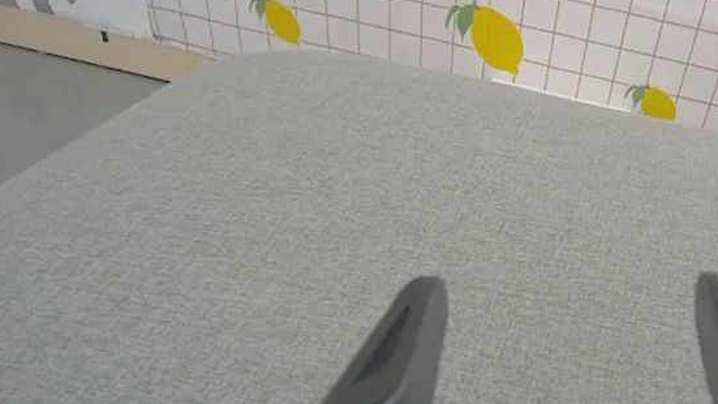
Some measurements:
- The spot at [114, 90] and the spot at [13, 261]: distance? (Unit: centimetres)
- approx. 97.6 centimetres
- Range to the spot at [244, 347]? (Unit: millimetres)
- approx. 245 millimetres
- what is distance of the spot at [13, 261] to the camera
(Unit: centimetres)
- approx. 30.2 centimetres
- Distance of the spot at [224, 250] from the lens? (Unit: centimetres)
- approx. 29.2 centimetres
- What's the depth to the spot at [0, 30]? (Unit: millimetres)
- approx. 1305 millimetres
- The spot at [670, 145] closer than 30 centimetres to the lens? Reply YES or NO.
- NO
